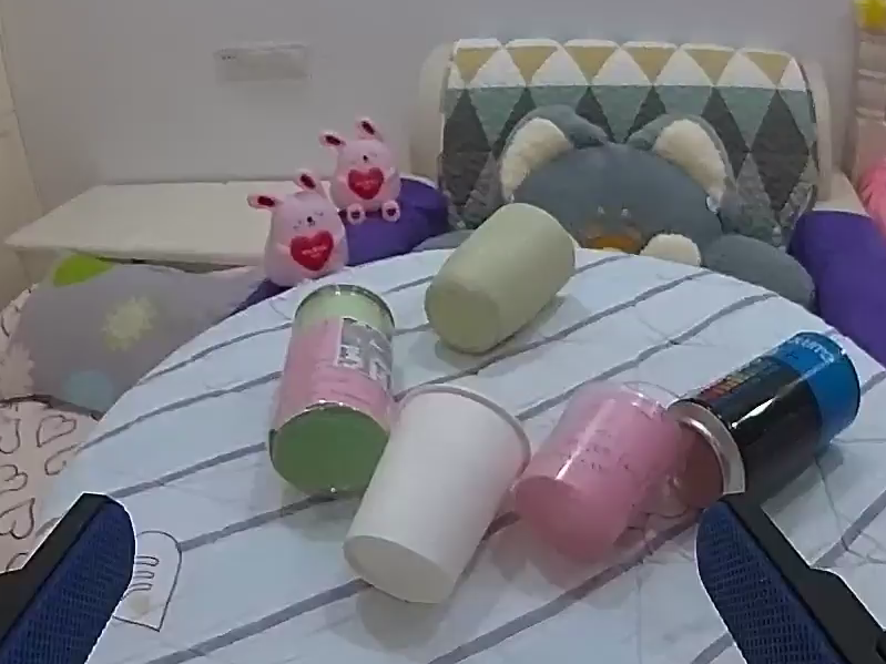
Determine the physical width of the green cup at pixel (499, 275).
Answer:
7.6 cm.
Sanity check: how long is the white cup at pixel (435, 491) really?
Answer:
10.1 cm.
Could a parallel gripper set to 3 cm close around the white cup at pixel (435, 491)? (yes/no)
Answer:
No.
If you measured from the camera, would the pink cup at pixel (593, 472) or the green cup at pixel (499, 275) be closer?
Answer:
The pink cup.
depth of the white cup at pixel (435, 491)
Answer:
29.0 cm.
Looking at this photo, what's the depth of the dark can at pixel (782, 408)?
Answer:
30.0 cm.
